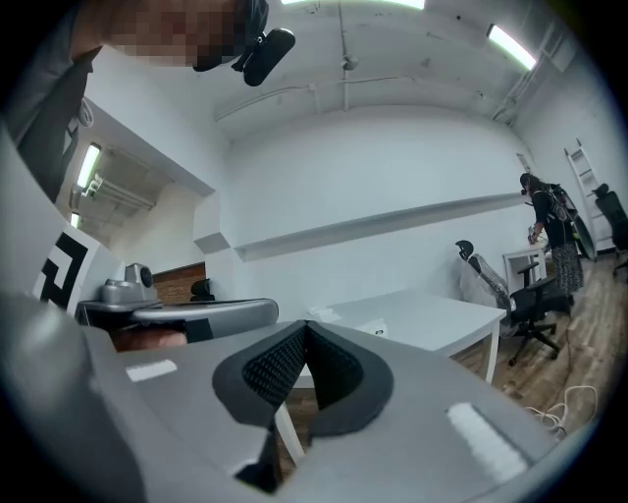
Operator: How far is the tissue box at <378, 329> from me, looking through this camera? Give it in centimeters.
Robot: 45.7 cm.
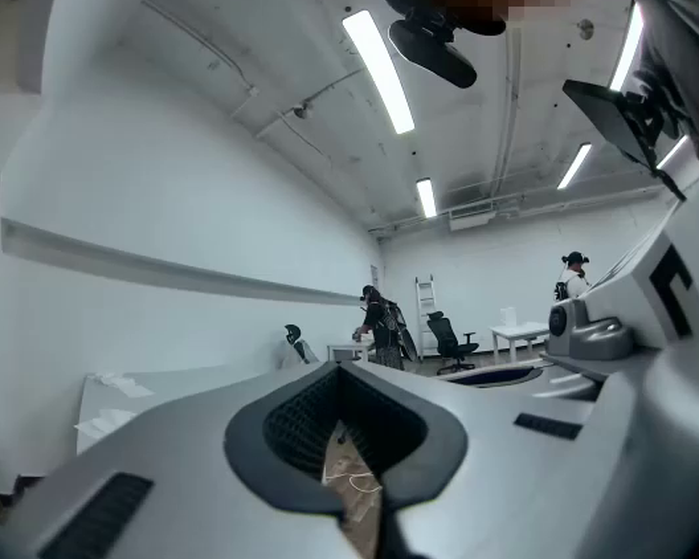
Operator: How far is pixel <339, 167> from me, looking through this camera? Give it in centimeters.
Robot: 258.6 cm.
